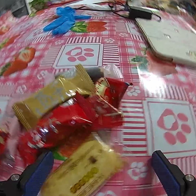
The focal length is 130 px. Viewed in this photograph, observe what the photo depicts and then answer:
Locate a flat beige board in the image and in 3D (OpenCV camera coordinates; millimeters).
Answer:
[178, 38], at (186, -150, 229)

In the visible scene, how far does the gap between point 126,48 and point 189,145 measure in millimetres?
177

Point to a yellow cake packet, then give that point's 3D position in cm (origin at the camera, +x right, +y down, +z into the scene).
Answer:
(81, 176), at (-1.4, 6.2, 8.5)

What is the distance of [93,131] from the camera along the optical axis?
4.60 inches

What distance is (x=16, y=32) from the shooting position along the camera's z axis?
0.32 m

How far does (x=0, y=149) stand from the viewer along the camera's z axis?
0.283ft

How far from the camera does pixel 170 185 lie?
0.06 m

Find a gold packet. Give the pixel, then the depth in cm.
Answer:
(48, 99), 12.5 cm

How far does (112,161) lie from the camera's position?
0.303 feet

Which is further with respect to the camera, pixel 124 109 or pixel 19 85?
pixel 19 85

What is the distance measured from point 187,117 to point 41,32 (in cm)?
34.9

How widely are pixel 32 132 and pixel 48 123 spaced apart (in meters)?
0.02

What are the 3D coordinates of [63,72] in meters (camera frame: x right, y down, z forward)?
(-0.049, -0.038, 0.173)

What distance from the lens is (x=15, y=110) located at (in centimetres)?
11.9

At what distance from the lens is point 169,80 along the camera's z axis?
6.37 inches

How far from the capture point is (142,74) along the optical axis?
0.17 m

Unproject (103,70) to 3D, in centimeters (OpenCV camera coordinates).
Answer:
(0.7, -3.5, 15.5)

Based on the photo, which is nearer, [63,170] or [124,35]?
[63,170]

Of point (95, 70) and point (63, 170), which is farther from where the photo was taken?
point (95, 70)

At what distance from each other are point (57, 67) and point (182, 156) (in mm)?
203
